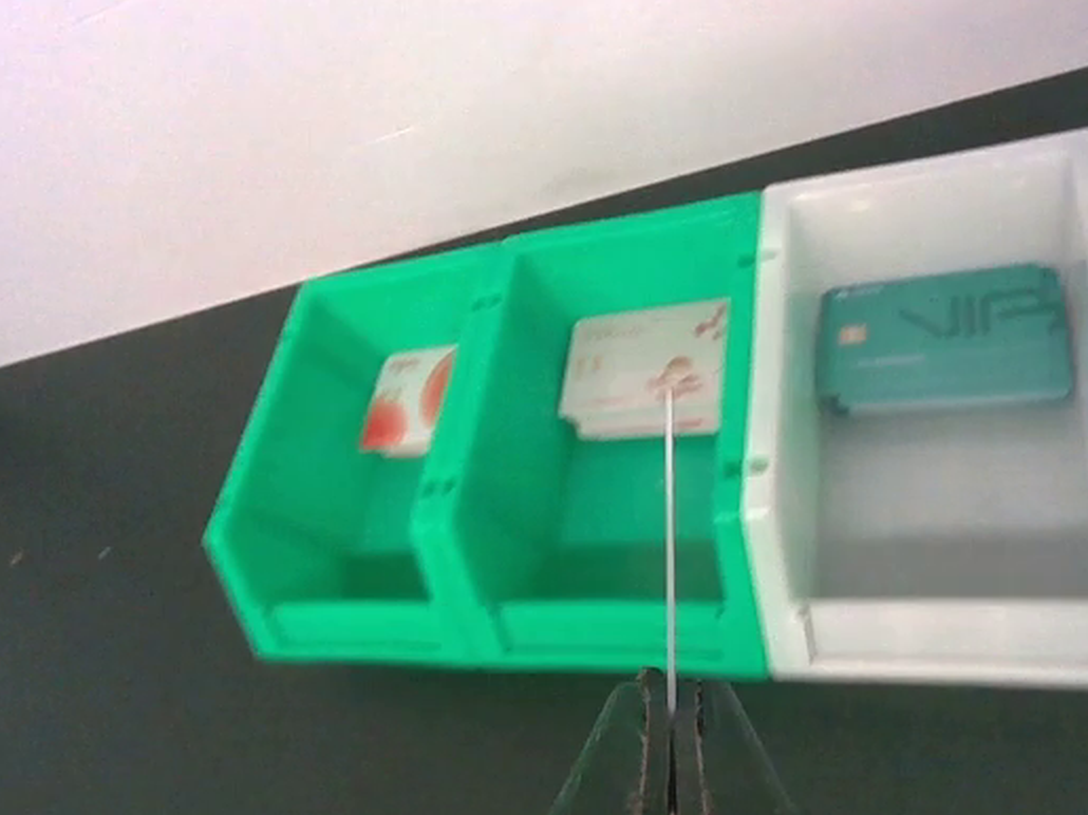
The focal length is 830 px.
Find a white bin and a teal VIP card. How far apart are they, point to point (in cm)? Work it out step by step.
White bin: pixel (972, 543), depth ≈ 30.9 cm
Teal VIP card: pixel (977, 336), depth ≈ 32.9 cm
Difference in the image plane ≈ 8.1 cm
Depth difference = 32.9 − 30.9 = 2.0 cm
Total distance = √(difference in the image plane² + depth difference²) = √(8.1² + 2.0²) = 8.3 cm
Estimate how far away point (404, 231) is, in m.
0.52
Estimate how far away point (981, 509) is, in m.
0.31
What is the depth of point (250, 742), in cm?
39.7
